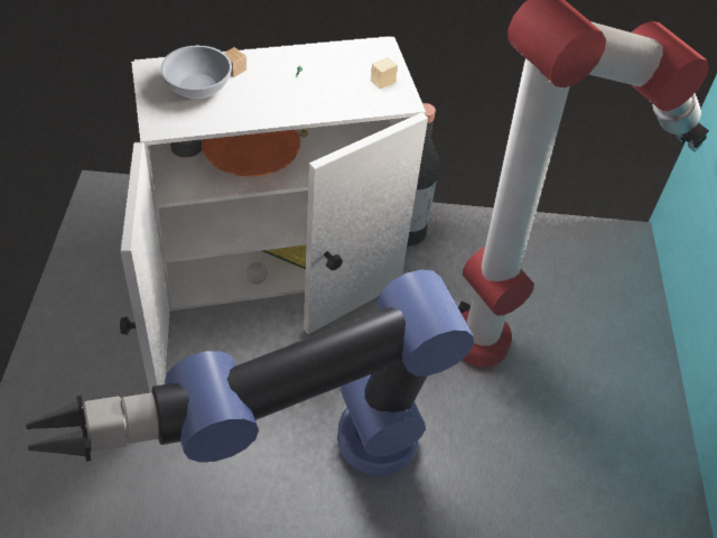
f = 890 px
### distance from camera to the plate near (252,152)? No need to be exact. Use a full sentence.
The image puts the plate near (252,152) at a depth of 144 centimeters.

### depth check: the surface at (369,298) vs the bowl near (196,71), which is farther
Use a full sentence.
Of the surface at (369,298) and the bowl near (196,71), the one sitting further away is the surface at (369,298).

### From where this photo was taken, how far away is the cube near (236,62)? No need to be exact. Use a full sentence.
Measured from the camera, the cube near (236,62) is 135 centimeters away.

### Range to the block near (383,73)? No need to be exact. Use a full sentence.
From where the picture was taken, the block near (383,73) is about 135 centimeters away.

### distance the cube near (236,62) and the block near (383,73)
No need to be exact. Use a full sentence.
Going straight from the cube near (236,62) to the block near (383,73) covers 22 centimeters.

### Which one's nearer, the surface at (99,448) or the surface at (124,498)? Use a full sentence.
Comparing the surface at (99,448) and the surface at (124,498), the smaller distance from the camera belongs to the surface at (99,448).

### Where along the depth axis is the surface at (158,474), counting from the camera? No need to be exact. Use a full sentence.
The depth of the surface at (158,474) is 137 centimeters.

